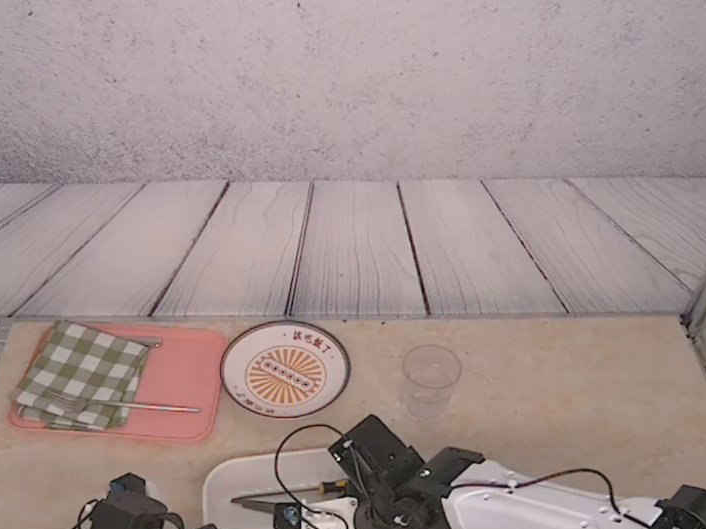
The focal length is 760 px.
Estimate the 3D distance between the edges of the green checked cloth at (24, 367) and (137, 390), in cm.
18.0
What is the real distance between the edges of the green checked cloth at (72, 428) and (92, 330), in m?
0.171
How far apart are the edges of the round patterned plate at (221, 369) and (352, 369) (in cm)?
20.1
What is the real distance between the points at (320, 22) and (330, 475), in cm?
57.3
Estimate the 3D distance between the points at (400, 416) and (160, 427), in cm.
35.2
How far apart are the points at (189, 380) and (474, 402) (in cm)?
43.0
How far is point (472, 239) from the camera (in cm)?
116.3
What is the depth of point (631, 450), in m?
1.075
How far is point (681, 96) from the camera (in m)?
0.985
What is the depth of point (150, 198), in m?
1.096
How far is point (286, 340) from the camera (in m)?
1.199
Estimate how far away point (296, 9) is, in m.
0.904
